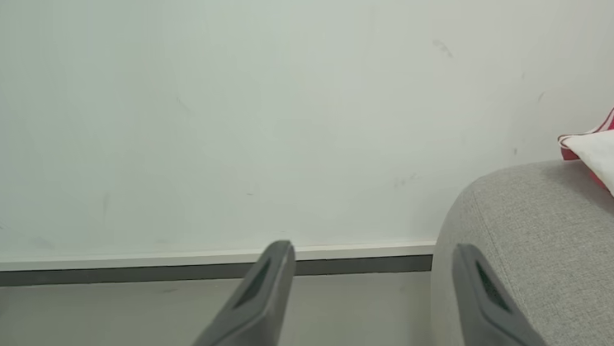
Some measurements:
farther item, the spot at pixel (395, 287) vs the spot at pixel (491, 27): The spot at pixel (395, 287).
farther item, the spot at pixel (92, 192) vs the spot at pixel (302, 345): The spot at pixel (92, 192).
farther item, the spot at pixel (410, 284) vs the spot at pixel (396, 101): The spot at pixel (410, 284).
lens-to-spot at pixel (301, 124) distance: 0.709 m.
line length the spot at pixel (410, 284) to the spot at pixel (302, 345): 0.246 m.
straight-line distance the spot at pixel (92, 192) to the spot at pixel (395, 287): 0.607 m.
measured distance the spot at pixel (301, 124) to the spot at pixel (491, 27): 0.332 m.
